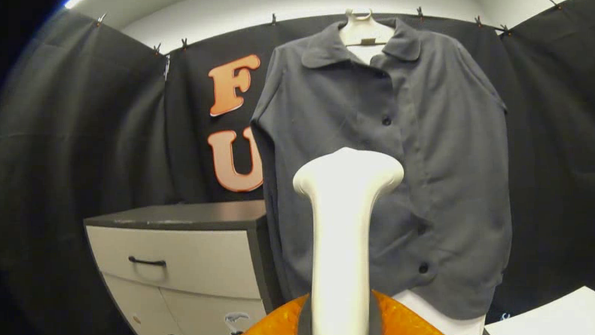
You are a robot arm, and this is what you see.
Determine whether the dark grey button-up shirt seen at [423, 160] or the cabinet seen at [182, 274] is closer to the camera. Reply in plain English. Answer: The nearer one is the dark grey button-up shirt.
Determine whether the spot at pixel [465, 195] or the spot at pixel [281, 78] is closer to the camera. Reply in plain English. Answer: The nearer one is the spot at pixel [465, 195].
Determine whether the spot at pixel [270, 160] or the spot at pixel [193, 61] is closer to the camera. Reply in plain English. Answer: The nearer one is the spot at pixel [270, 160].
